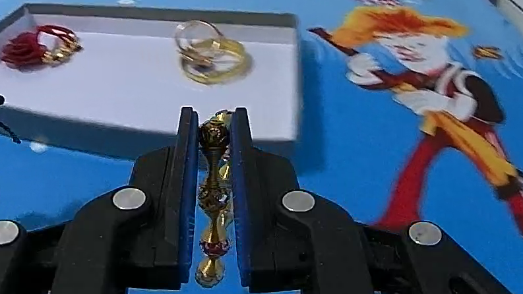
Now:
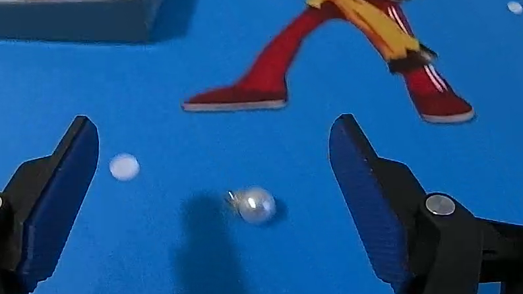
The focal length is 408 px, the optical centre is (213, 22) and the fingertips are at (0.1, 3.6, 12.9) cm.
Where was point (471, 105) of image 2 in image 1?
out of view
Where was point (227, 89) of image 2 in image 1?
[375, 226]
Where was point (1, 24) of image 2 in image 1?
[119, 143]
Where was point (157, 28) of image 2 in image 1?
[298, 162]
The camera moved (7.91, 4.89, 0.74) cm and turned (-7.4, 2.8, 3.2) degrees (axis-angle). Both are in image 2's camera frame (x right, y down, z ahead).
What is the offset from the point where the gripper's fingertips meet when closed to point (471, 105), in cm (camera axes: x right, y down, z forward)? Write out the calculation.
In image 1: out of view, so can't triangulate
Depth by eye ≈ 18.1 cm
Right of the camera ≈ 13.6 cm
Down from the camera ≈ 4.4 cm
Offset = (right, down, depth) − fingertips = (13.6, 4.4, 18.1) − (0.1, 3.6, 12.9) = (13.5, 0.8, 5.2) cm
If I closed now, would that point be between the fingertips? no
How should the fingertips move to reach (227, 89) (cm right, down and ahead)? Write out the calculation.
In image 1: (375, 226)
Lens distortion: too large to triangulate
Depth by eye ≈ 20.6 cm
Right of the camera = (x − centre x) × depth ÷ focal length = (227 − 213) × 20.6 ÷ 408 = 0.7 cm
Down from the camera = (y − centre y) × depth ÷ focal length = (89 − 22) × 20.6 ÷ 408 = 3.4 cm
Offset = (right, down, depth) − fingertips = (0.7, 3.4, 20.6) − (0.1, 3.6, 12.9) = (0.6, -0.2, 7.7) cm
If I closed now, would that point be between the fingertips? no
